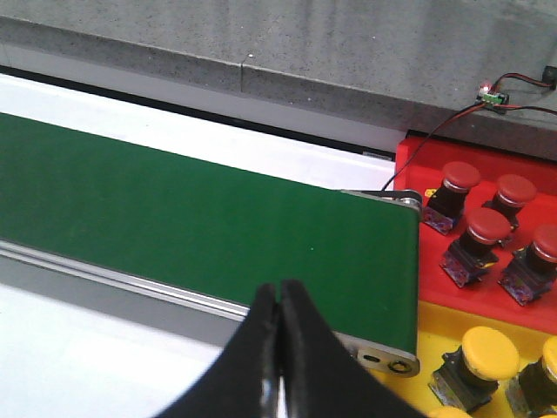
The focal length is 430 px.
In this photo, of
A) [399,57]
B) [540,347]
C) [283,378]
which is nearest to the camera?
[283,378]

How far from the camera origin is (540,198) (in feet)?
1.743

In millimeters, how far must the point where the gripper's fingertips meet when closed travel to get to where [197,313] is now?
232

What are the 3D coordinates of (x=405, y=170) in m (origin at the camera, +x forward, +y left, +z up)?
(0.511, -0.154, 0.034)

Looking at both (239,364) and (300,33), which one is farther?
(300,33)

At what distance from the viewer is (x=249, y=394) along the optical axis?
0.215 feet

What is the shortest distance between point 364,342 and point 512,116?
13.38 inches

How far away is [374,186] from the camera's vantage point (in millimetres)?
531

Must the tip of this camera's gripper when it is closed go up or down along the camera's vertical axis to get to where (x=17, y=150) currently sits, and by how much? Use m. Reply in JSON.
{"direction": "up", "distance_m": 0.080}

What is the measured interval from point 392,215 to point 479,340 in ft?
0.431

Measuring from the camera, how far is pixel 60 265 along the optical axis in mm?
339

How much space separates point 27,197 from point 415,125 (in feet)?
1.388

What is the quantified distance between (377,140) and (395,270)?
261mm

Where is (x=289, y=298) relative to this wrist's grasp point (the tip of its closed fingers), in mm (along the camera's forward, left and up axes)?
(-16, 0, 9)

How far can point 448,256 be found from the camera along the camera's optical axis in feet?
1.405

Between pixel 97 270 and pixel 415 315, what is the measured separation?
244mm

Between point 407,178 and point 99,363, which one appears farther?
point 407,178

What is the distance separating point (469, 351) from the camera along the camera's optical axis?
0.969 feet

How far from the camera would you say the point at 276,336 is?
8.6cm

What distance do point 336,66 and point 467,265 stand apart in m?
0.291

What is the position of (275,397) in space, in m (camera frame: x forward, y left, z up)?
(0.067, 0.000, -0.031)

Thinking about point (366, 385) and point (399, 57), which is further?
point (399, 57)

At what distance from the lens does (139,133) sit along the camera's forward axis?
0.575 metres

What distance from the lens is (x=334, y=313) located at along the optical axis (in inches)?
12.48

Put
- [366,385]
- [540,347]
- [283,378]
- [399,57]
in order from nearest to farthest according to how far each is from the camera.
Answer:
[366,385] → [283,378] → [540,347] → [399,57]

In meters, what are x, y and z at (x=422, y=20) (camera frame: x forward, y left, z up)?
(0.690, -0.234, 0.285)

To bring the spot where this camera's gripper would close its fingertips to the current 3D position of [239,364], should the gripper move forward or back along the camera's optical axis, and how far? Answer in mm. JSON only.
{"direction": "back", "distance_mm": 42}
